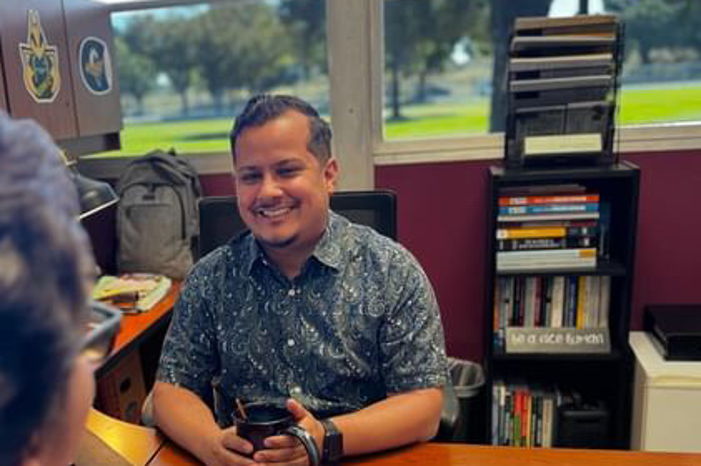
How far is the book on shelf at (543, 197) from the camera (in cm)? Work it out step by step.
Endpoints: (499, 197), (599, 194)
True size ≈ 33.2 cm
Size in the image = √((599 − 499)² + (197 − 194)²) = 100 px
Focal length ≈ 790 px
Distance from the camera = focal length × true size ÷ size in the image = 790 × 33.2 ÷ 100 = 262.3 cm
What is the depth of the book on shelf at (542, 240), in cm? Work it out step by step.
Endpoints: (497, 239), (599, 237)
True size ≈ 34.2 cm
Size in the image = √((599 − 497)² + (239 − 237)²) = 102 px
Distance from the camera = focal length × true size ÷ size in the image = 790 × 34.2 ÷ 102 = 264.9 cm
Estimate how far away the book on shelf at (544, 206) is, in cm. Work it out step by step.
Endpoints: (500, 206), (599, 205)
True size ≈ 32.8 cm
Size in the image = √((599 − 500)² + (206 − 205)²) = 99 px
Distance from the camera = focal length × true size ÷ size in the image = 790 × 32.8 ÷ 99 = 261.7 cm
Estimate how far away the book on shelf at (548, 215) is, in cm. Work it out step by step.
Endpoints: (498, 217), (600, 212)
True size ≈ 33.8 cm
Size in the image = √((600 − 498)² + (217 − 212)²) = 102 px
Distance from the camera = focal length × true size ÷ size in the image = 790 × 33.8 ÷ 102 = 261.8 cm
